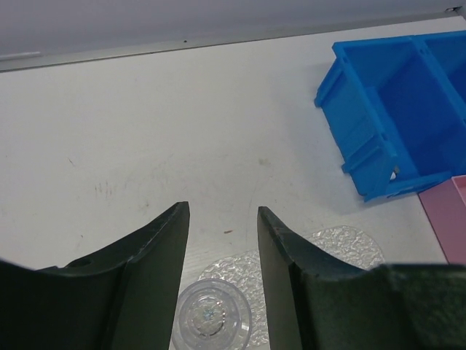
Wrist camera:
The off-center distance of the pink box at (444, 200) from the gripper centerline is 0.33 metres to the right.
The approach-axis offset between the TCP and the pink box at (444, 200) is 0.17 metres.
